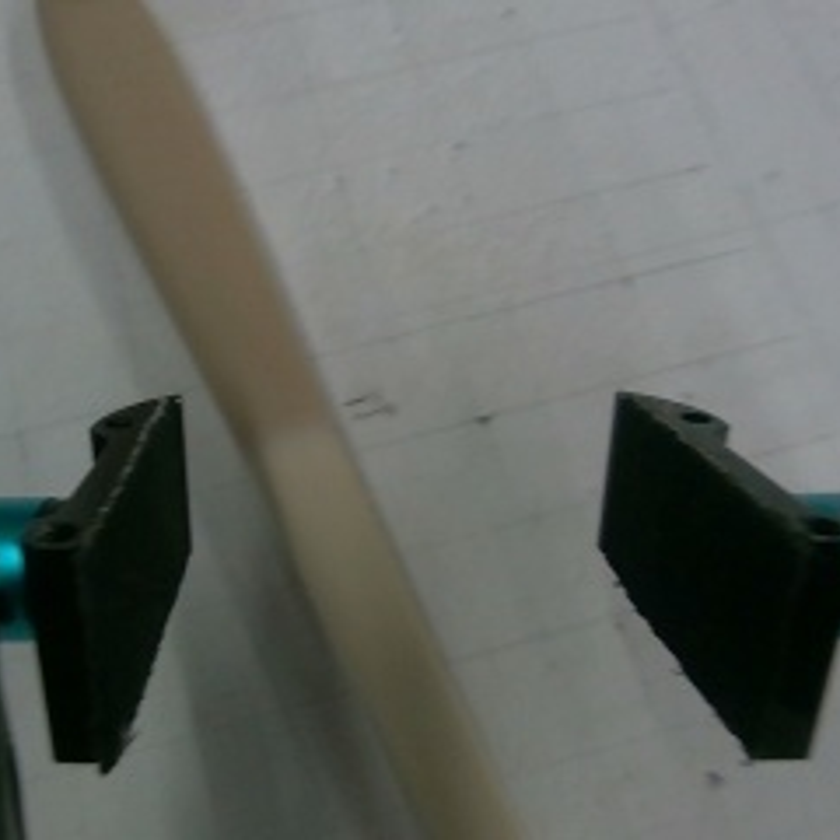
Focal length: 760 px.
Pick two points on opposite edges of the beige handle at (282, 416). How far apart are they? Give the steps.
Physical size: about 1.7 cm
Endpoints: (239, 437), (324, 397)
Size in the image = sqrt((324 - 239)^2 + (437 - 397)^2) = 94 px
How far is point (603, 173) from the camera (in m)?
0.153
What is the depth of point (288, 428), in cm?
13.6
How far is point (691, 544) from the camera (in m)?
0.083
